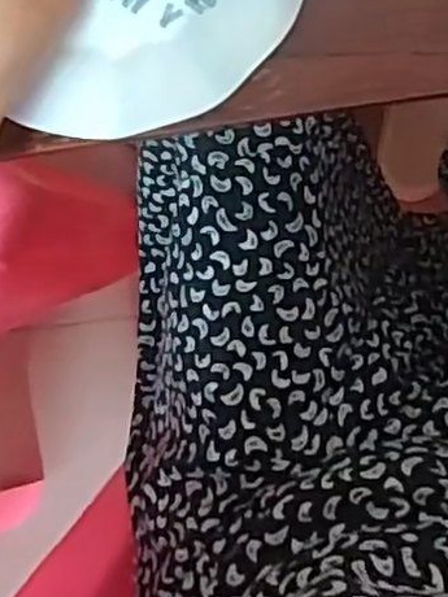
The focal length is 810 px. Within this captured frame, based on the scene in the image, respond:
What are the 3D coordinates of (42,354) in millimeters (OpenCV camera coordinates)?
(-199, 57, 929)

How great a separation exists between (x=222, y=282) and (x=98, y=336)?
0.513 meters

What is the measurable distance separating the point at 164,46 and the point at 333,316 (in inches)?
7.68

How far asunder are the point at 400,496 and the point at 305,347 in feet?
0.303

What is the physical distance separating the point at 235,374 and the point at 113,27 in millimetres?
204

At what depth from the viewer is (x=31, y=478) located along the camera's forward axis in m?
0.935

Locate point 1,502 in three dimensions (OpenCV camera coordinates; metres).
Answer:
(-0.233, 0.207, 0.922)

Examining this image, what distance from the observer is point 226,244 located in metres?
0.461

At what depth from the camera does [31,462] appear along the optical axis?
3.068 feet

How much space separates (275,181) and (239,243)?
0.040 meters

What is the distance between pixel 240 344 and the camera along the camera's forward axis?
1.524 ft

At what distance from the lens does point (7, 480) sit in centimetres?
92.3

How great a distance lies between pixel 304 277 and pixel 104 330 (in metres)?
0.525

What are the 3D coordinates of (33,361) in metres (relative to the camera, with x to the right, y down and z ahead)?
(-0.208, 0.064, 0.926)

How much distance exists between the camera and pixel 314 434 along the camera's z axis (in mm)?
465

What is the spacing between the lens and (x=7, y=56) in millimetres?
301

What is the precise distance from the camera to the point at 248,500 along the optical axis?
1.526 ft

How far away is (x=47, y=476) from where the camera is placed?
0.943 meters
